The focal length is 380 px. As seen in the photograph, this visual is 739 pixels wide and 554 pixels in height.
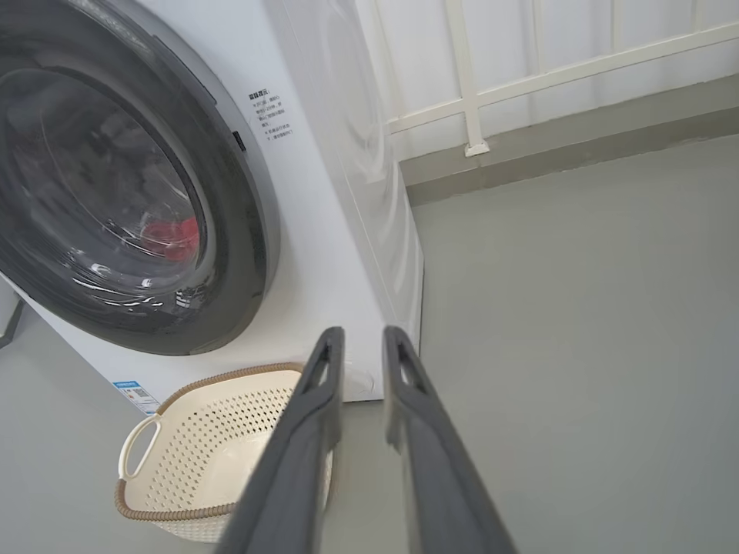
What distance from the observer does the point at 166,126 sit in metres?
0.363

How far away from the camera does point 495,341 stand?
702 mm

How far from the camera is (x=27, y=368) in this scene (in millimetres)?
1227

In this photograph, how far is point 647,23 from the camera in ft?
3.493

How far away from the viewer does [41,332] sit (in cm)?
145.4

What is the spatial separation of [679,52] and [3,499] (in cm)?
202.4

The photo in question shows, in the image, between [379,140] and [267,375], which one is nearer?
[267,375]

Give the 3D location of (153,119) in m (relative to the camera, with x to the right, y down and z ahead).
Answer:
(-0.210, -0.152, 0.366)

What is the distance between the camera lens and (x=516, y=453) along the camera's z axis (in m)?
0.520

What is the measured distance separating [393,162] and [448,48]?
0.624 m

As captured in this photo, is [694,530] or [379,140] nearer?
[694,530]

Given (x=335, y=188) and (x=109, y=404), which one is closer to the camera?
(x=335, y=188)

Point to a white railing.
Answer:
(467, 76)

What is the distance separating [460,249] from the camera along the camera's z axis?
989 millimetres

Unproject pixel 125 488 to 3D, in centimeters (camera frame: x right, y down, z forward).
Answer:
(-34.8, 30.0, 49.2)

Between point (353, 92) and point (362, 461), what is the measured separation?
0.565 m

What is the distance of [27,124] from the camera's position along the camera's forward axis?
18.25 inches

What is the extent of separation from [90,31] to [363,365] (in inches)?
19.54
